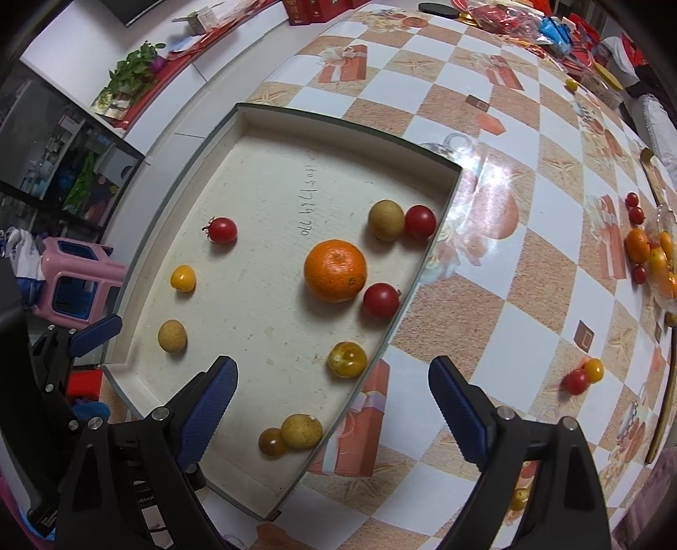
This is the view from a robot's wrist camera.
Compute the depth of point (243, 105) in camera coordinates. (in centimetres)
18.8 cm
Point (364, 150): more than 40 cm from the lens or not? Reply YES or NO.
NO
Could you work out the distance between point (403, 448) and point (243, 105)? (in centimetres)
31.7 cm
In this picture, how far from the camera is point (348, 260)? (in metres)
0.150 m
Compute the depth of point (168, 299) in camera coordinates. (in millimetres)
203 mm
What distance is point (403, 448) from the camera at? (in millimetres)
156 mm
